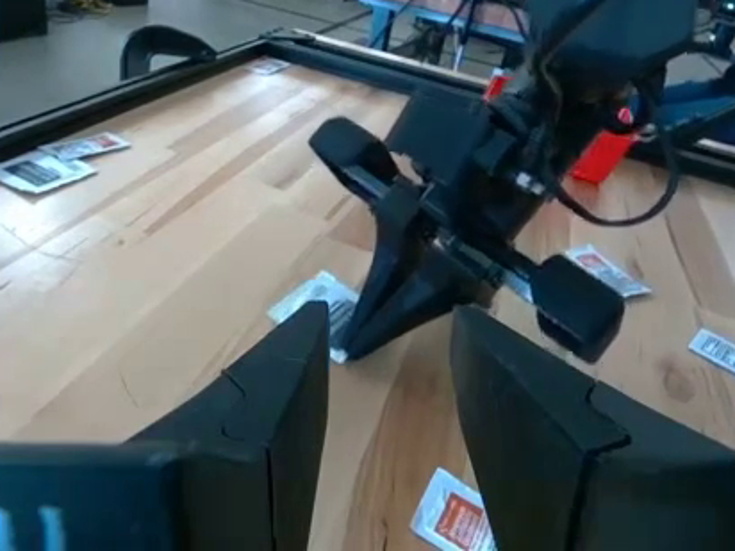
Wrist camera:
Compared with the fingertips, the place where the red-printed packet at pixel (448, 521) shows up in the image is lower.
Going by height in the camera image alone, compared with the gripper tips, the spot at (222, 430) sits lower.
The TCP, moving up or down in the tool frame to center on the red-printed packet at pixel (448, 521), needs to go 138 millimetres down.
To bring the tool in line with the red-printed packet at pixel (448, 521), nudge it right.
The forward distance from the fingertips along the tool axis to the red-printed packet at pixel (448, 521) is 88 millimetres.
